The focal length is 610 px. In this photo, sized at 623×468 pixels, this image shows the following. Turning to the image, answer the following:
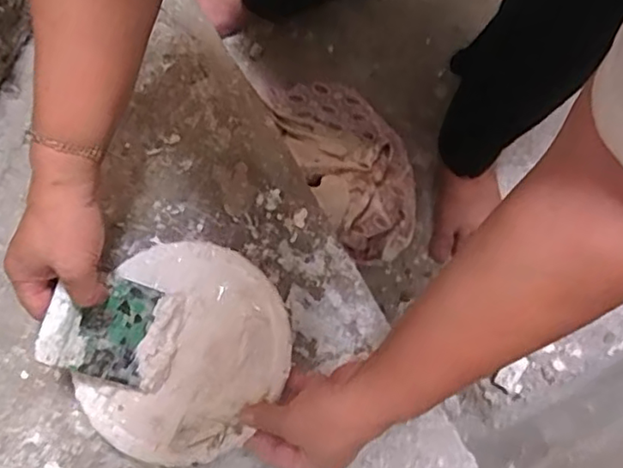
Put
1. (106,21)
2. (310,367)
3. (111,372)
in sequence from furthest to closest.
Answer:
1. (310,367)
2. (111,372)
3. (106,21)

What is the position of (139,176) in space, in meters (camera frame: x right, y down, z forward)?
(-0.168, -0.056, 0.592)

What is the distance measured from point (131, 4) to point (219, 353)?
274mm

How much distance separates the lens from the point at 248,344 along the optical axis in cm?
50.3

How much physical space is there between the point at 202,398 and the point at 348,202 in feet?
1.186

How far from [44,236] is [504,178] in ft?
2.163

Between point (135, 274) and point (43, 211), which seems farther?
point (135, 274)

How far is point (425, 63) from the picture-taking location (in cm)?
91.3

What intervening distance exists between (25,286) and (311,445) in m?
0.233

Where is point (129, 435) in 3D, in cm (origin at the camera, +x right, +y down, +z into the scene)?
(-14.5, 16.0, 48.4)

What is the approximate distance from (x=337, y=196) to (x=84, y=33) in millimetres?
446

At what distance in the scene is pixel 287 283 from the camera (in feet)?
1.896

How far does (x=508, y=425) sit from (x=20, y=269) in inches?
22.80

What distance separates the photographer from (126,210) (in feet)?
1.911

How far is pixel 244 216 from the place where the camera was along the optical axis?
1.935ft

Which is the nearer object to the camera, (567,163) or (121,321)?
(567,163)

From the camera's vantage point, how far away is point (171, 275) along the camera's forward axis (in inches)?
20.55

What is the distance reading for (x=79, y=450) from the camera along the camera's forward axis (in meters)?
0.520

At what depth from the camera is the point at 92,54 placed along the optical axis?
38.2 centimetres

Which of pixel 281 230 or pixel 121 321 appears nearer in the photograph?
pixel 121 321

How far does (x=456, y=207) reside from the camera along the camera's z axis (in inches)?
33.23

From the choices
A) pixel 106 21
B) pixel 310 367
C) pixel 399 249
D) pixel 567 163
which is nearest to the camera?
pixel 567 163

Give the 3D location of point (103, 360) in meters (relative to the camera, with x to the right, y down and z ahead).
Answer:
(-0.163, 0.099, 0.476)
